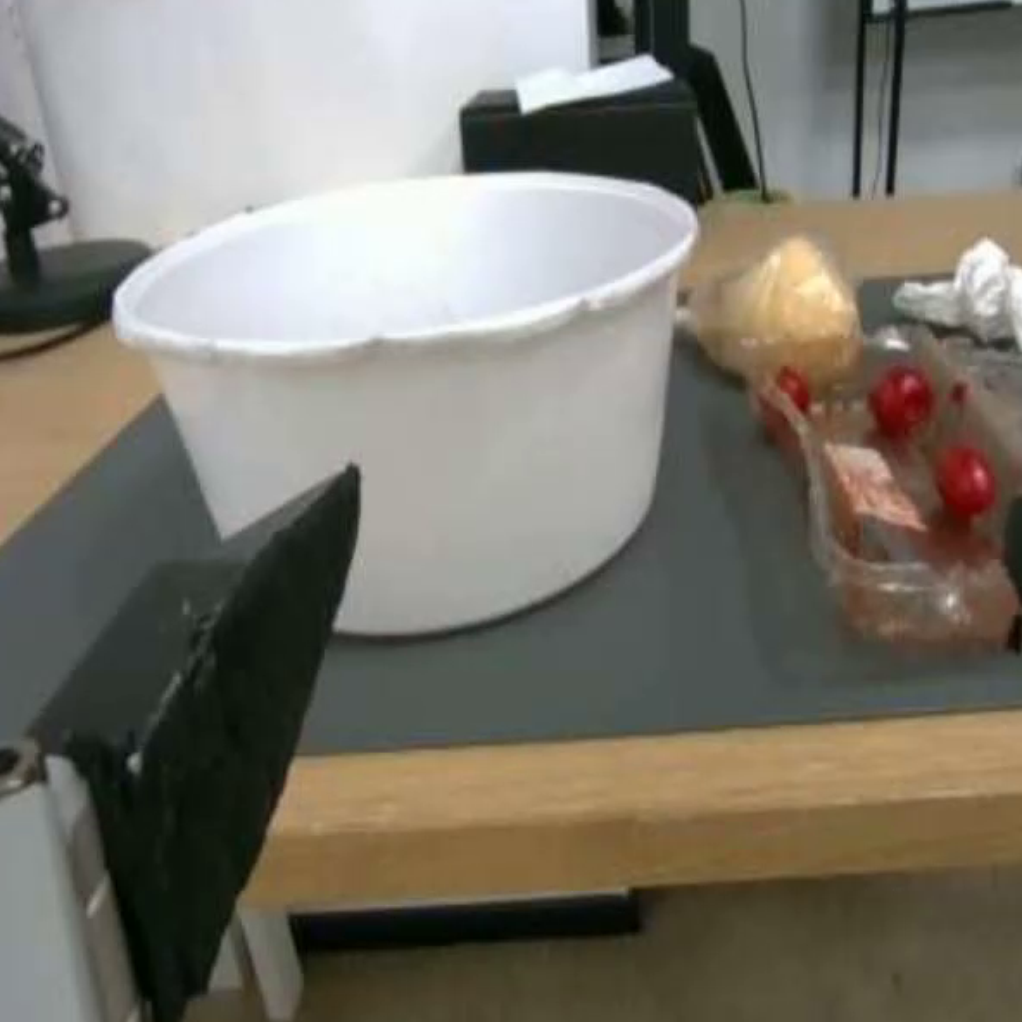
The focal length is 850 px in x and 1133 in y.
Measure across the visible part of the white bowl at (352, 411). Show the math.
Physical size ~ 17.9 cm
Edge pixels: (178, 426), (665, 385)
Size in the image = sqrt((665 - 178)**2 + (426 - 385)**2) = 489 px
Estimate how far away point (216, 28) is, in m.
0.84
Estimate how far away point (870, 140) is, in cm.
281.4
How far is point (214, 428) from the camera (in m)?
0.29
